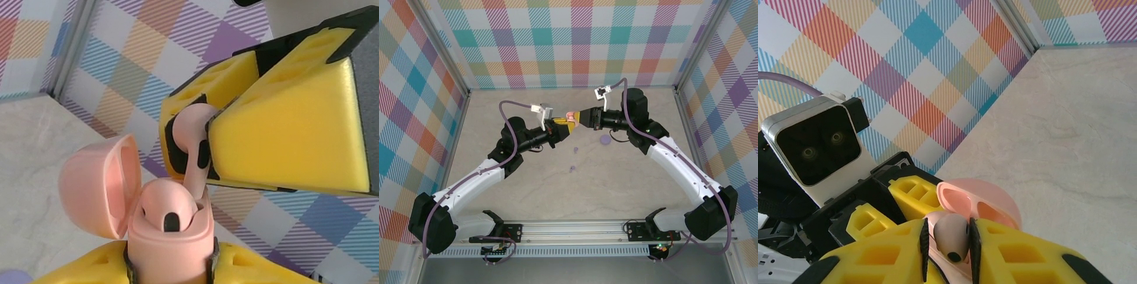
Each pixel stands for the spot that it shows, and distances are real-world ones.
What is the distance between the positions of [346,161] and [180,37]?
2.240ft

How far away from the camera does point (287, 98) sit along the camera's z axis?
0.278 feet

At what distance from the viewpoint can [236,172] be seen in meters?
0.09

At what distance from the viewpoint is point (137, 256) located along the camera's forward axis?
0.07 metres

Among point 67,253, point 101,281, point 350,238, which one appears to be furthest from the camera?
point 350,238

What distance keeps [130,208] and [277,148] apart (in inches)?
1.64

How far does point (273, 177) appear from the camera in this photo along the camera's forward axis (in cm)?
8.8

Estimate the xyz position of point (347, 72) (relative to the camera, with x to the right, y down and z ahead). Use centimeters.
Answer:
(3.8, -1.7, 8.4)

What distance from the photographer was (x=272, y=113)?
0.280 feet

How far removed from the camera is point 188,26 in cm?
71.5

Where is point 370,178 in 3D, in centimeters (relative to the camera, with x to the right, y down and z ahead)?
(4.6, 0.9, 8.9)

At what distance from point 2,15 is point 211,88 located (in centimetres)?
63.3

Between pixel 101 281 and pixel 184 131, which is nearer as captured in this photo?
pixel 101 281

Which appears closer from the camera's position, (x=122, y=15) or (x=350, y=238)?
(x=350, y=238)

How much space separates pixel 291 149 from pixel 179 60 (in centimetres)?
68.1

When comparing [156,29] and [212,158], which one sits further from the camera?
[156,29]

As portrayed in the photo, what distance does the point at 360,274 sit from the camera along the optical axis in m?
0.71

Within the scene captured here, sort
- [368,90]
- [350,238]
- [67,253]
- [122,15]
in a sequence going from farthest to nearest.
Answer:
[122,15], [350,238], [67,253], [368,90]

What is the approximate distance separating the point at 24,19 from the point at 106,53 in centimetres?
19.9

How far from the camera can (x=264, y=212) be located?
29.69 inches

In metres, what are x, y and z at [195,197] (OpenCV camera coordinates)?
(0.002, 0.014, 0.091)

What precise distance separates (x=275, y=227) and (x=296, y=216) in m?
0.05

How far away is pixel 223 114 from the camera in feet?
0.29
